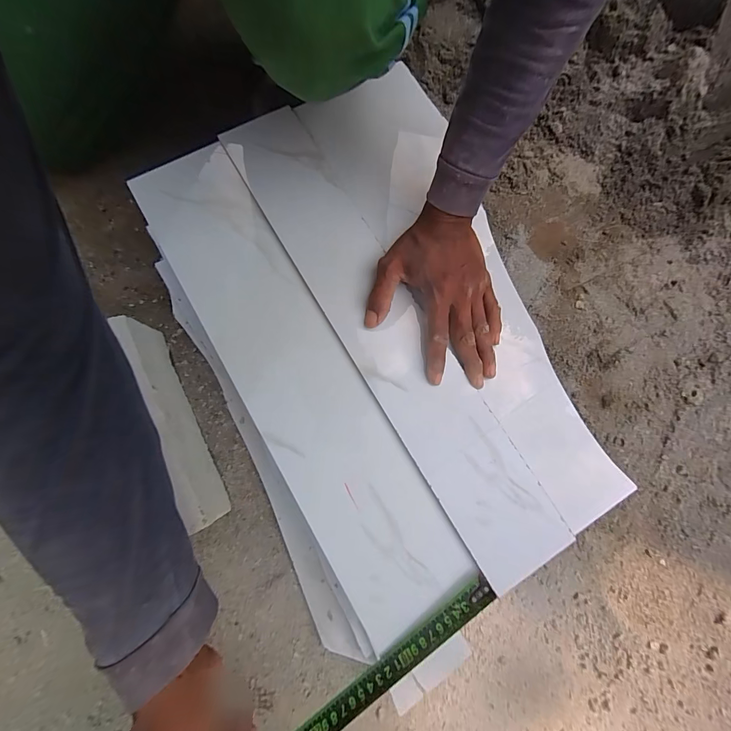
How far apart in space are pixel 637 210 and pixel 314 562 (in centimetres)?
67.7

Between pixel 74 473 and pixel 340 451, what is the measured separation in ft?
0.693

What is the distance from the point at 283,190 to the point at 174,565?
39.7 cm

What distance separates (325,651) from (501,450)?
1.046 feet

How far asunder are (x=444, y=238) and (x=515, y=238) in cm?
20.0

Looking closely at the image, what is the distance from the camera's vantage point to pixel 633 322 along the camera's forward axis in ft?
1.602

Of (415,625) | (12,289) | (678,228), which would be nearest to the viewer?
(12,289)

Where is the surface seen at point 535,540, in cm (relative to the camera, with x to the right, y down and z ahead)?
(17.2, 17.6, 35.2)

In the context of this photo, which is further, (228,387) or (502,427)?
(228,387)

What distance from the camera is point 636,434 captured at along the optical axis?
46.1 cm

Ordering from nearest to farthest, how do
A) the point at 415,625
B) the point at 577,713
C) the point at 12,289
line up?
the point at 12,289
the point at 415,625
the point at 577,713

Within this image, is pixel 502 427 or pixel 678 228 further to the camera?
pixel 678 228

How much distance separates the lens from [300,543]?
42.3cm

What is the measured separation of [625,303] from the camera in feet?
1.622

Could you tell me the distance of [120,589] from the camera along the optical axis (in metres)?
0.249

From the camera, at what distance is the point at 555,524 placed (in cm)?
35.6

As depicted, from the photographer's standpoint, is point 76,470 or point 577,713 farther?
point 577,713

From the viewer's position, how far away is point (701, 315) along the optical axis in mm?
492

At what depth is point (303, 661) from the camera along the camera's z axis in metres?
0.423

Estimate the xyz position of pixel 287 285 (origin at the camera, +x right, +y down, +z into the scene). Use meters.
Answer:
(-0.089, -0.093, 0.401)

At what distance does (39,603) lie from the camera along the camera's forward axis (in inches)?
17.01

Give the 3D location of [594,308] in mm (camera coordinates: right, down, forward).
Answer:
(327, -81, 488)

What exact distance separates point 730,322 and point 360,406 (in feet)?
1.781
